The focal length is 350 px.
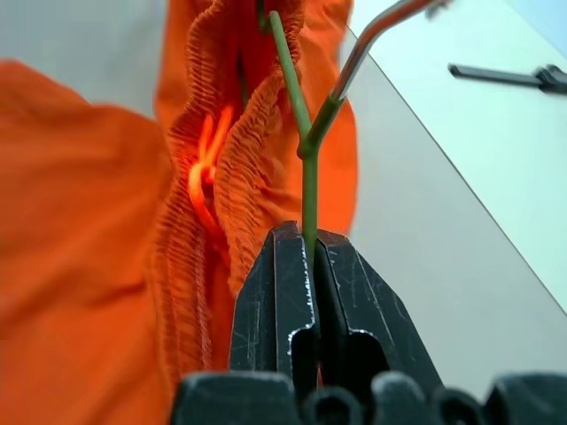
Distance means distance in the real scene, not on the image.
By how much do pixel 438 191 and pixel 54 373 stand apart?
0.307 m

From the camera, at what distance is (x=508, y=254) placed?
302 millimetres

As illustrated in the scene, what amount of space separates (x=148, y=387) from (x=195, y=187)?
0.103 m

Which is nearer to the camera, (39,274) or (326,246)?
(326,246)

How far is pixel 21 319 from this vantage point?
16.8cm

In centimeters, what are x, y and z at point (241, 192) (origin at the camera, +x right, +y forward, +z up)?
(-1.4, 12.9, 0.6)

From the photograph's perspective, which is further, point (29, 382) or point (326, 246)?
point (29, 382)

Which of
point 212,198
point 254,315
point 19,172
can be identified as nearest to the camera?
point 254,315

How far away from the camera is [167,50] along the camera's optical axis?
0.214 meters

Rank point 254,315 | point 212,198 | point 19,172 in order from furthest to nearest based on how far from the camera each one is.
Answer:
point 19,172 > point 212,198 > point 254,315

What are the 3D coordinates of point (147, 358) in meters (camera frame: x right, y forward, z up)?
(-0.063, 0.169, -0.072)

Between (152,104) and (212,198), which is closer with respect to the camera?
(212,198)

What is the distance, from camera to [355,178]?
275 mm

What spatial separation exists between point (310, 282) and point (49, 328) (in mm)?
161

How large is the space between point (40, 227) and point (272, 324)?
18.4 centimetres

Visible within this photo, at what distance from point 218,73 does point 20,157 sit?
0.482 feet

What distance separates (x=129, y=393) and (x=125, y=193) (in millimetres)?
113

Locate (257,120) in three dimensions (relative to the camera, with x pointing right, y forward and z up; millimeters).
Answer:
(-8, 134, 34)

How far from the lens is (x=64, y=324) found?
17.1 centimetres

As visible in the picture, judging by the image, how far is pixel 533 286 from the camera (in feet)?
0.960

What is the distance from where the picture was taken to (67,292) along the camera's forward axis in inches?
7.00

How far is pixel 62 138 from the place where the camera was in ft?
0.740

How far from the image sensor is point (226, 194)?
126mm
